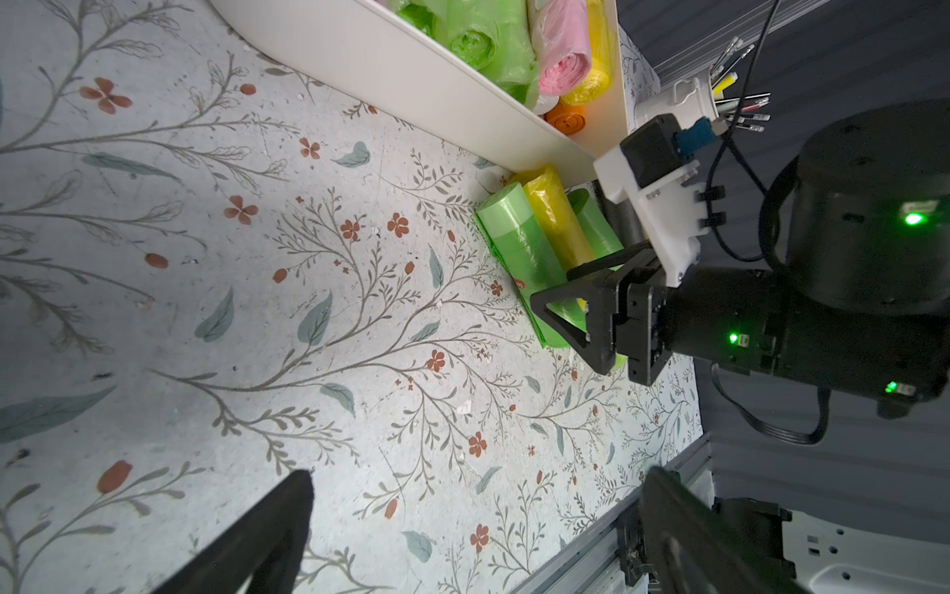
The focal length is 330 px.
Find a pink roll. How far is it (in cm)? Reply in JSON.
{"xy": [559, 23], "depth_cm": 26.8}
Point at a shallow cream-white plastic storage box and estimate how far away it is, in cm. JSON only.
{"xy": [344, 42], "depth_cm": 17.3}
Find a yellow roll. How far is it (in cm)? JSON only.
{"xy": [598, 81], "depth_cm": 31.3}
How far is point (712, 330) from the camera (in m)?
0.185
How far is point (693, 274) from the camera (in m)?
0.198
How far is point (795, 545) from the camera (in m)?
0.319
